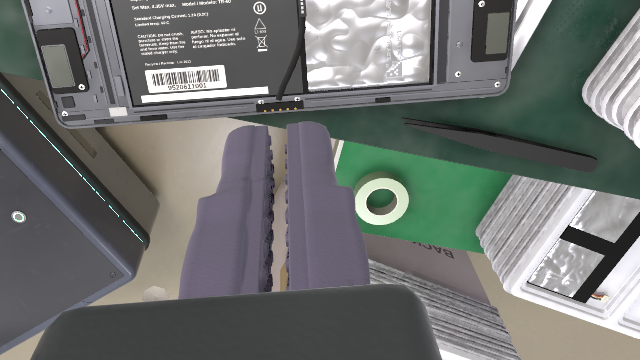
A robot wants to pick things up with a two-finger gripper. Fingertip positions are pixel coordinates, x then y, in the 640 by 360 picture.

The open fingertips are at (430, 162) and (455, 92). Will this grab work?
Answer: Yes

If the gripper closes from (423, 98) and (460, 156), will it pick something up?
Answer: No

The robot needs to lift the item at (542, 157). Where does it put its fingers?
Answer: [[449, 164], [490, 103]]

